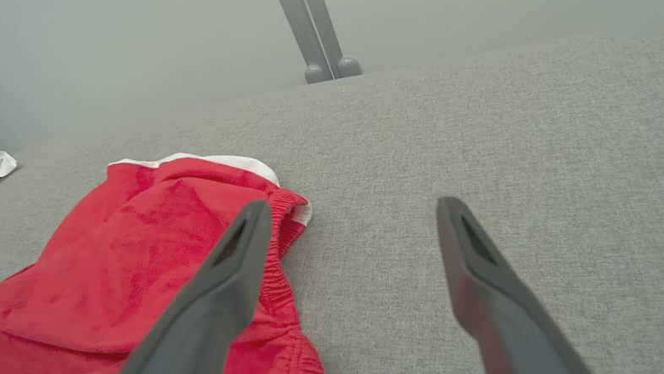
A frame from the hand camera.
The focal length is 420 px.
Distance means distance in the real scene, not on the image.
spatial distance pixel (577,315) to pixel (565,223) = 5.4 cm
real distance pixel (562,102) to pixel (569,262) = 14.2 cm
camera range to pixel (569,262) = 20.9 cm
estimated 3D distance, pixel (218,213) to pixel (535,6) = 62.1 cm
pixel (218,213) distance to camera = 26.5 cm
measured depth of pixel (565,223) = 22.5 cm
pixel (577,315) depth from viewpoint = 19.1 cm
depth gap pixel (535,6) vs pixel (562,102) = 34.1 cm
